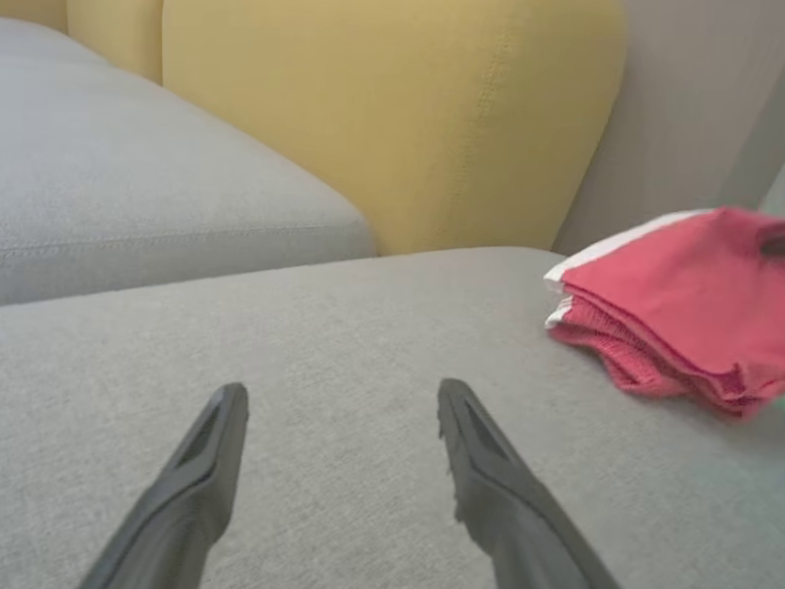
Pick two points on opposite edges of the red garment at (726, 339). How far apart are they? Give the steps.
Physical span ≈ 13.1 cm
Edge pixels: (674, 222), (757, 409)
Apparent span = √((757 - 674)² + (409 - 222)²) = 205 px
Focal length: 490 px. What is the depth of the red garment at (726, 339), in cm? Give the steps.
Depth = focal length · physical span / apparent span = 490 · 13.1 / 205 = 31.3 cm
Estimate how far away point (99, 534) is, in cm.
16.5
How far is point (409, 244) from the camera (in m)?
0.704
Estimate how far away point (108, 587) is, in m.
0.062
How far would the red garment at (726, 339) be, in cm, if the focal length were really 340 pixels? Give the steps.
Depth = focal length · physical span / apparent span = 340 · 13.1 / 205 = 21.7 cm
